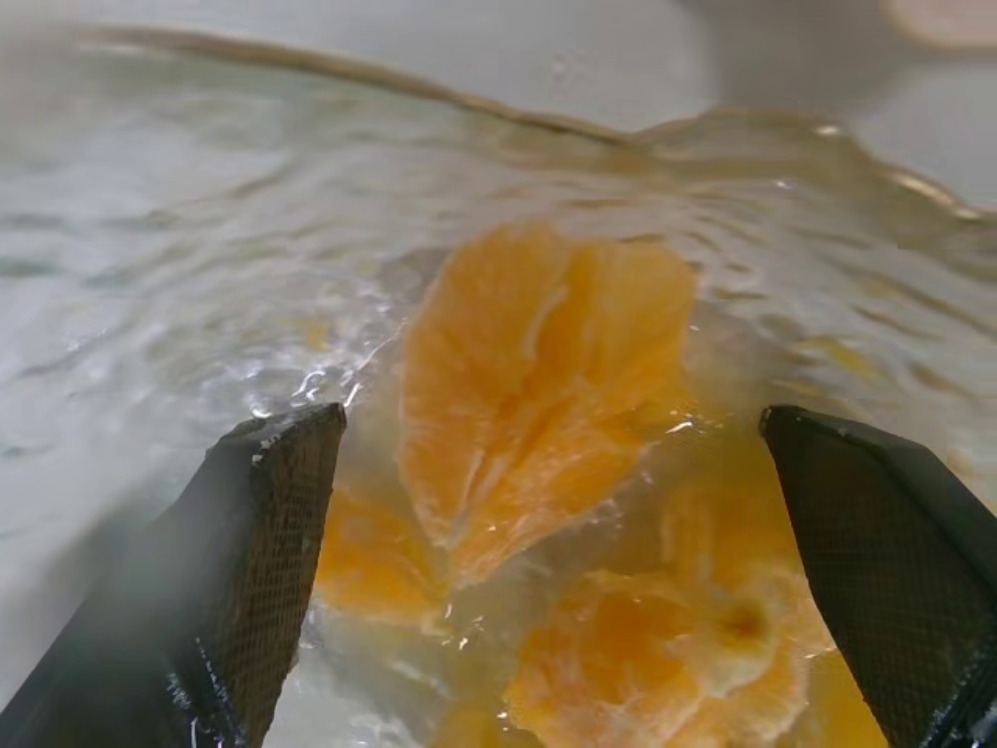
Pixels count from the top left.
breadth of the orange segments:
4 cm
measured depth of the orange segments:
9 cm
